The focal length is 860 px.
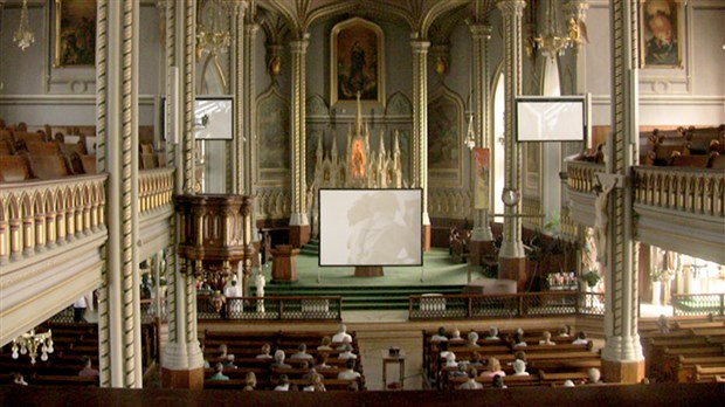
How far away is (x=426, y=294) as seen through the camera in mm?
22078

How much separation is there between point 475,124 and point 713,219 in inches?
756

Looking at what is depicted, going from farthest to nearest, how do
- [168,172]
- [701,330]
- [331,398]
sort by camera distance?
1. [701,330]
2. [168,172]
3. [331,398]

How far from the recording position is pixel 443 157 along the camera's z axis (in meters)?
31.9

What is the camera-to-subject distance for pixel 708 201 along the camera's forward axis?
34.8 ft

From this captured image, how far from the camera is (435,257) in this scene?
92.6ft

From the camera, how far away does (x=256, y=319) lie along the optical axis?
1988 cm

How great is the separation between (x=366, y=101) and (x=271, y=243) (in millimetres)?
6532

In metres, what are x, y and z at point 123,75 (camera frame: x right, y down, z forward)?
(-2.77, -1.48, 10.00)

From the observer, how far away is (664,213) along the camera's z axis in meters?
12.2

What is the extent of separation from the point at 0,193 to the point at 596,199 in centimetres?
993

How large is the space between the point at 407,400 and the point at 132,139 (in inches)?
341

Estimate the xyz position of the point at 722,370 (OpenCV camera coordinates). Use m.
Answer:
(5.73, 2.65, 13.75)

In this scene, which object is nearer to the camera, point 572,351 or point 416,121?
point 572,351

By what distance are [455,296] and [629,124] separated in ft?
23.5

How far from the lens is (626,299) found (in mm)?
14031

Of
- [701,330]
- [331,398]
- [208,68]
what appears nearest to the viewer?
[331,398]

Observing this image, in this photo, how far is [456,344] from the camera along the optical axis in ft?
54.6

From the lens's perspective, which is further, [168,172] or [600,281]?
[600,281]

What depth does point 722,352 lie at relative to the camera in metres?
15.1

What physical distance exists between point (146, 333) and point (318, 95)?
17.3 meters

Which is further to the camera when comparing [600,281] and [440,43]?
[440,43]

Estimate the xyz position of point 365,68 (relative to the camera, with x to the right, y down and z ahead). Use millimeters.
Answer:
(110, -5090, 32531)
